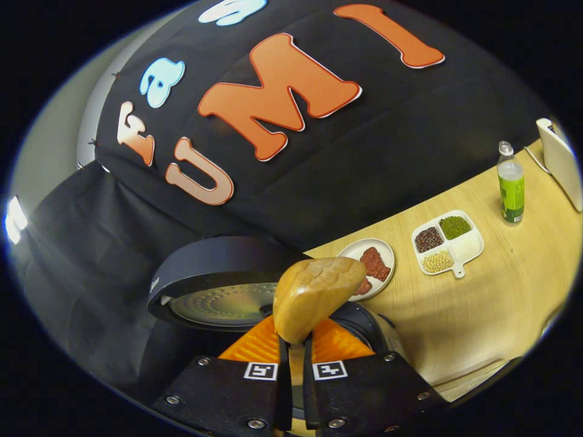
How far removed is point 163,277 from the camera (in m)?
0.113

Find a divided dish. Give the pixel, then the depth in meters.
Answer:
(449, 242), 0.327 meters

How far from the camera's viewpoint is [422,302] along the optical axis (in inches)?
11.55

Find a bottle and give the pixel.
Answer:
[509, 185]

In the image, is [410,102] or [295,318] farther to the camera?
[410,102]

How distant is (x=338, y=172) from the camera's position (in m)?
0.532

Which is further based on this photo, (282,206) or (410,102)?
(282,206)

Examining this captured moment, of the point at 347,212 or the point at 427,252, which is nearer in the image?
the point at 427,252

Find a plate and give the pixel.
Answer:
[387, 257]

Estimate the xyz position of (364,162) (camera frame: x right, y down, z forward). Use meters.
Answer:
(0.199, -0.175, 0.487)

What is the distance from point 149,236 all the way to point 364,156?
36.34 inches

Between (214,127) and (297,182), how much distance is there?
1.058 ft

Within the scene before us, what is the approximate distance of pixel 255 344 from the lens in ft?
0.281

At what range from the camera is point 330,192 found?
588mm

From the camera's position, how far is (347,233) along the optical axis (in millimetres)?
699

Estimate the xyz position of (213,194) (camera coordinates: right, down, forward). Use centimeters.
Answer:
(-29.4, -10.4, 69.1)

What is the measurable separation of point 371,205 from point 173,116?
72.2cm

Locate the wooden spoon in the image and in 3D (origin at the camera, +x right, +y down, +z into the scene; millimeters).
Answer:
(316, 295), at (11, 38, 77)

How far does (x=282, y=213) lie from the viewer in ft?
2.292

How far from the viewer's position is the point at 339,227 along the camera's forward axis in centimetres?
68.7

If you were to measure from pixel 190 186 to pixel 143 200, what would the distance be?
34.5cm
